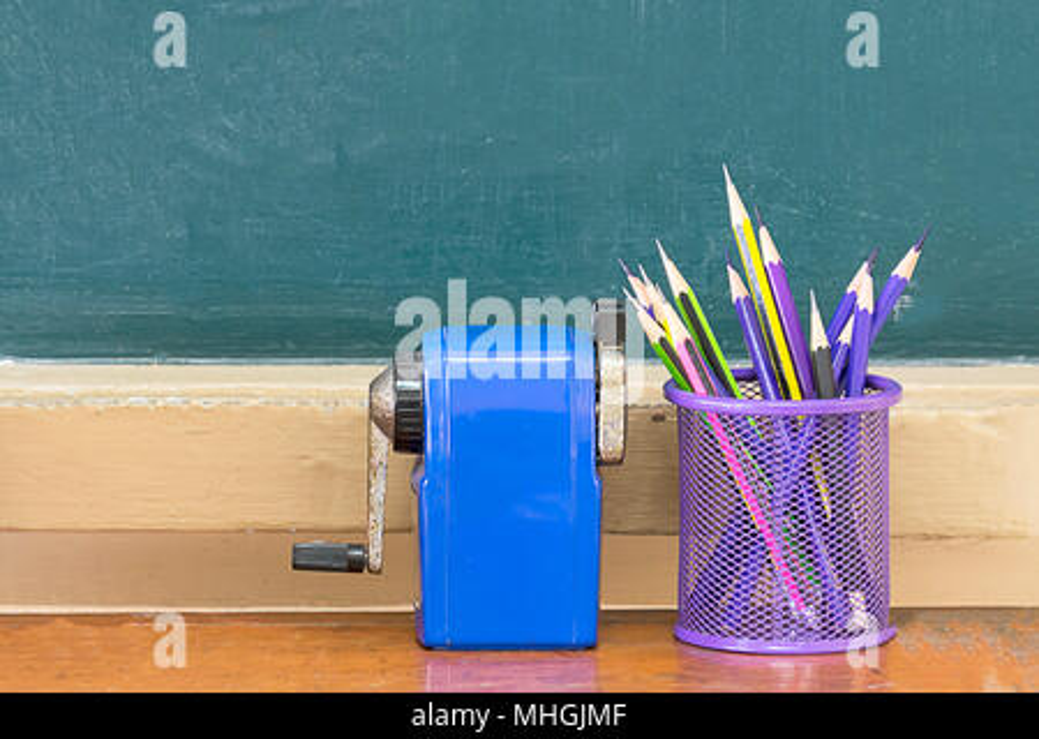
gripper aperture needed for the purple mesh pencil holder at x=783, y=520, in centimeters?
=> Roughly 9.7 cm.
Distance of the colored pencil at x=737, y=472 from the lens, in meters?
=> Its depth is about 0.903 m.
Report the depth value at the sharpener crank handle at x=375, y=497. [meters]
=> The camera is 0.919 m from the sharpener crank handle at x=375, y=497.
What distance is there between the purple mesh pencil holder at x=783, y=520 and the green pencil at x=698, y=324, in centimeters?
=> My estimate is 8.4 cm.
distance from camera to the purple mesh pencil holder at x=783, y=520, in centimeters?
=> 90.1 cm or so.
